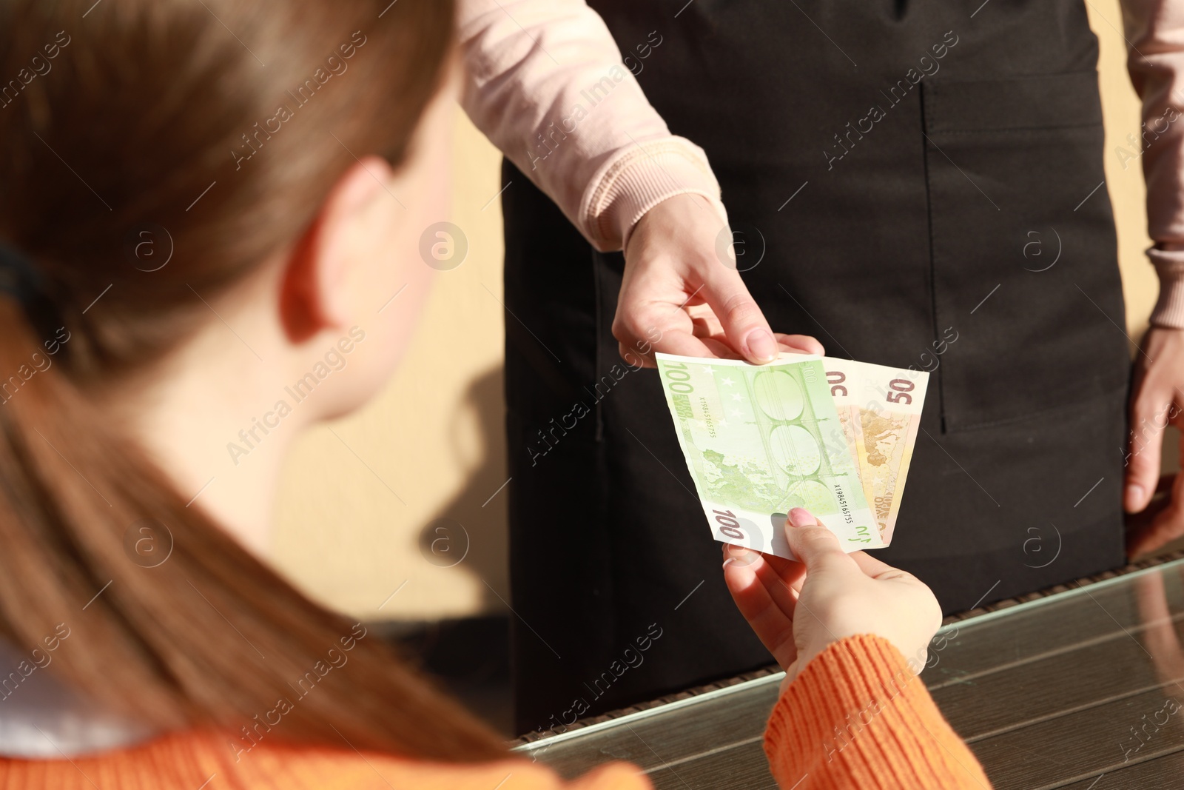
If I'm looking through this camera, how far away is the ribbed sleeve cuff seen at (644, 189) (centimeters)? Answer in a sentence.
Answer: The distance from the camera to the ribbed sleeve cuff seen at (644, 189) is 68.1 cm.
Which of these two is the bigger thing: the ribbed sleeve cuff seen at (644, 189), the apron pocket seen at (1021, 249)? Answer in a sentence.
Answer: Judging true size, the larger of the ribbed sleeve cuff seen at (644, 189) and the apron pocket seen at (1021, 249) is the apron pocket.
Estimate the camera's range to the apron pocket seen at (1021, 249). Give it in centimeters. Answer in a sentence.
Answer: In camera coordinates, the apron pocket seen at (1021, 249) has a depth of 76.1 cm.
